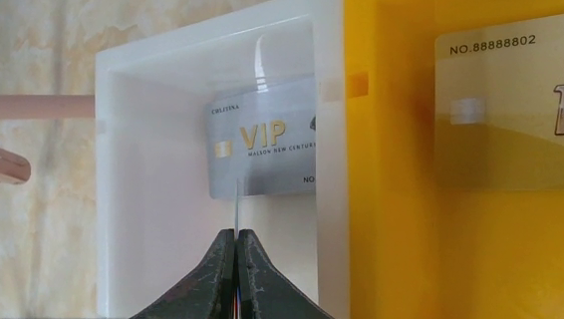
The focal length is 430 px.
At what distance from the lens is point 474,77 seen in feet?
0.494

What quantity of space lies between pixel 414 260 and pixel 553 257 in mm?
56

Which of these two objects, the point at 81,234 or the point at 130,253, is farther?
the point at 81,234

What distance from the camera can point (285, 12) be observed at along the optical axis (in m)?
0.147

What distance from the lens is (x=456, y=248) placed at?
0.185 meters

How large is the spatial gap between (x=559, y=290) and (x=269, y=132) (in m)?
0.139

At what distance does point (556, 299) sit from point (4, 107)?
27.1 cm

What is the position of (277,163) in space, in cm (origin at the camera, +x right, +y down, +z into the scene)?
(-0.3, 0.2, 21.8)

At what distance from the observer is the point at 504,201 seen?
0.178 m

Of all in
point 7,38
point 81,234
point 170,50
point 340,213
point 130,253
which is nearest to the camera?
point 340,213

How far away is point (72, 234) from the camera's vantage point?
12.84 inches

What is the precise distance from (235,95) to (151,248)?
0.297 ft

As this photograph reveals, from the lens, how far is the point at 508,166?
0.144 m

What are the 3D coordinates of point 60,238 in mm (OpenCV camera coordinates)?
(-181, 64, 334)

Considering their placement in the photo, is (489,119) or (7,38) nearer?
(489,119)

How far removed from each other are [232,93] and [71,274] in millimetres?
211

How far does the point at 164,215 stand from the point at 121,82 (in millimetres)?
69

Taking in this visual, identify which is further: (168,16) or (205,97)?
(168,16)

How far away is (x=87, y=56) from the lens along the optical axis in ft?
1.068

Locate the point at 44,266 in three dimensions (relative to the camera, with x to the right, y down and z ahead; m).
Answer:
(-0.201, 0.090, 0.344)

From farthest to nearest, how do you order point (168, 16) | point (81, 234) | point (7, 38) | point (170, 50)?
point (7, 38)
point (81, 234)
point (168, 16)
point (170, 50)

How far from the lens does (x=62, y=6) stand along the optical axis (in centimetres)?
34.5

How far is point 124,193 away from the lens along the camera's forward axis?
0.635 ft
